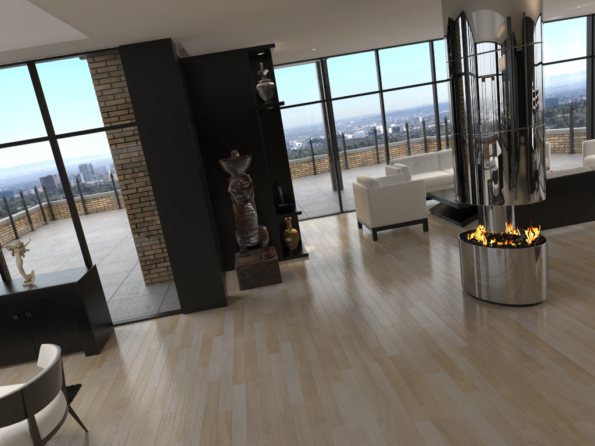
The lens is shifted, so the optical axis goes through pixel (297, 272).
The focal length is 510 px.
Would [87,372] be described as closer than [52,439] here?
No

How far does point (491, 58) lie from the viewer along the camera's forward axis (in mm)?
3863

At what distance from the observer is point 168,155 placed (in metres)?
5.12

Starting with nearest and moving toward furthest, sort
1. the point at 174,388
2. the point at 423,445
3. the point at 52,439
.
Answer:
the point at 423,445 → the point at 52,439 → the point at 174,388

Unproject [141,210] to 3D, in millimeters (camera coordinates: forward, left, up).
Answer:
(5335, 1623, 641)

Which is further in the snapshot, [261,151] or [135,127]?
[261,151]

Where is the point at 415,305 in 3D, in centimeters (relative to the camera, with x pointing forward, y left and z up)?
(480, -110, -31)

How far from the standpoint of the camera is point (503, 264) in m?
4.32

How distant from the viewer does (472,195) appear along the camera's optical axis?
4.36 meters

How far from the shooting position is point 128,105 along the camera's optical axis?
16.6ft

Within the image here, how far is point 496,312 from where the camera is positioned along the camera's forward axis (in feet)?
14.3

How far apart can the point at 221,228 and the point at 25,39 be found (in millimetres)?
3175

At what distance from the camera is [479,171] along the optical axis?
4.23 meters

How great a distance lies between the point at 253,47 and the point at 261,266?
269cm

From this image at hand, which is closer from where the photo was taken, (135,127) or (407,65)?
(135,127)

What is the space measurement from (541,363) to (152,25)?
3.95m

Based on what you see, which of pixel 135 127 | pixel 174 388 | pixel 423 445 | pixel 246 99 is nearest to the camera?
pixel 423 445

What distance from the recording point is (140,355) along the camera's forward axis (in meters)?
4.70

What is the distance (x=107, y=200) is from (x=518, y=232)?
13.2 feet

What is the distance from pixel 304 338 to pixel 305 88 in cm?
586

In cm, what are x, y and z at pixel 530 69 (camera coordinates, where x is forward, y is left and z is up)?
(380, -172, 150)

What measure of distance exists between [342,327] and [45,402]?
8.09 ft

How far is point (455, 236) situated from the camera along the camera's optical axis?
6.82m
